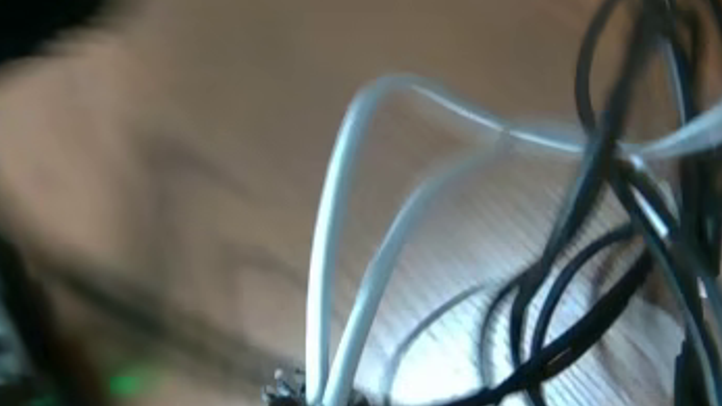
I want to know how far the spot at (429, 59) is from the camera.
33cm
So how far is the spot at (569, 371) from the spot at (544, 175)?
8cm
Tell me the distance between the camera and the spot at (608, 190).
28cm
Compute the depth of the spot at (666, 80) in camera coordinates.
27cm
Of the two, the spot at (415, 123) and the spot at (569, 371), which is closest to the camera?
the spot at (569, 371)
